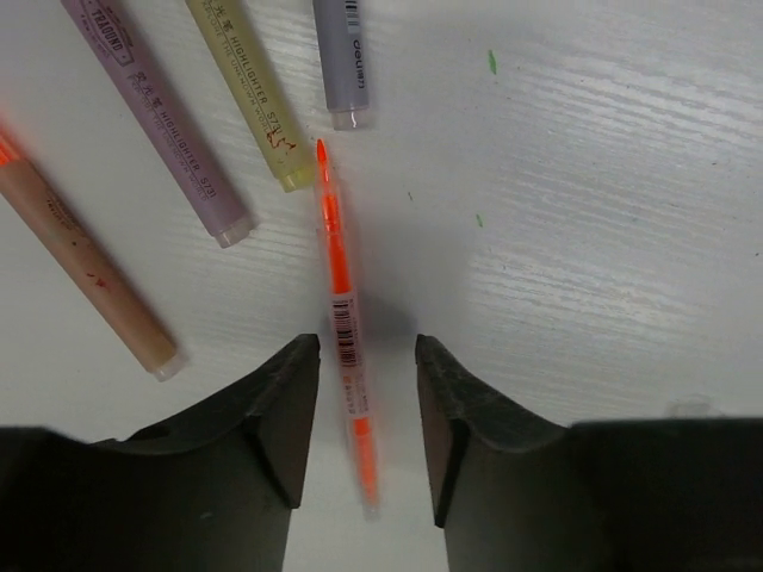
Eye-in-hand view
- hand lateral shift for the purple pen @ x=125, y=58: Left 6.1 cm
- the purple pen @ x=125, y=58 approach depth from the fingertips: 4.0 cm
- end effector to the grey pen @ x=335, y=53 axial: 3.8 cm
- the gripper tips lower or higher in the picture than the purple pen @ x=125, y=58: Lower
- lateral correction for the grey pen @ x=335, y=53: Left 0.6 cm
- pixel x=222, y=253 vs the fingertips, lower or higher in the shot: Higher
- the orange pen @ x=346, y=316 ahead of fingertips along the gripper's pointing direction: 0.7 cm
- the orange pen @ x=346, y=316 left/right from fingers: Left 0.6 cm
